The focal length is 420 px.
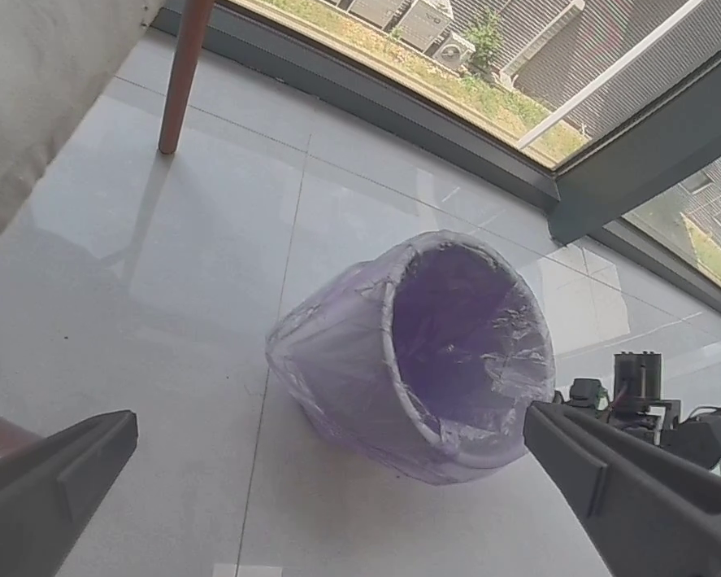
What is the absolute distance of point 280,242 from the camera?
22.79 inches

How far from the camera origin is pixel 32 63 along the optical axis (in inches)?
2.88

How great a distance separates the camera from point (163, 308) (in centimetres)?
47.3

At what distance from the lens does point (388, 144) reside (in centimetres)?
75.8

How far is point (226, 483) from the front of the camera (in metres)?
0.453

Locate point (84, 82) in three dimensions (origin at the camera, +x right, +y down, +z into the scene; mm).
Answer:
(-77, -55, 92)

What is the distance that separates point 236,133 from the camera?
592 mm

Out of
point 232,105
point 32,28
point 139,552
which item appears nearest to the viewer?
point 32,28

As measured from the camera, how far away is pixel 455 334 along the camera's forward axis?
48.2 cm

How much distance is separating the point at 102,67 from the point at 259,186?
0.503 meters

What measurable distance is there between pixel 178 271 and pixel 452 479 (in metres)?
0.384

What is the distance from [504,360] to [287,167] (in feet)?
1.363

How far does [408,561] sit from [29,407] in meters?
0.499

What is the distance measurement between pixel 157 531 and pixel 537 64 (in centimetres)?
91.0

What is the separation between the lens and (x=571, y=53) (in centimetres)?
64.9

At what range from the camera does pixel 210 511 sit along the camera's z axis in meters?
0.434

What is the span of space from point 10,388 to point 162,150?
0.352m

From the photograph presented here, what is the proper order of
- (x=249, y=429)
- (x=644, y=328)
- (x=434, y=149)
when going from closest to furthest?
(x=249, y=429) → (x=434, y=149) → (x=644, y=328)

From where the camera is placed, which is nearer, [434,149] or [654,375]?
[654,375]

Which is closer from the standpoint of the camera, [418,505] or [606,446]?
[606,446]

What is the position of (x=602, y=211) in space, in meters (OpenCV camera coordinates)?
(0.509, -0.144, 0.806)

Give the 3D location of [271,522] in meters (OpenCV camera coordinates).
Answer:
(-0.098, 0.276, 0.464)

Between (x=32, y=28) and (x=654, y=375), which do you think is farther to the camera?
(x=654, y=375)
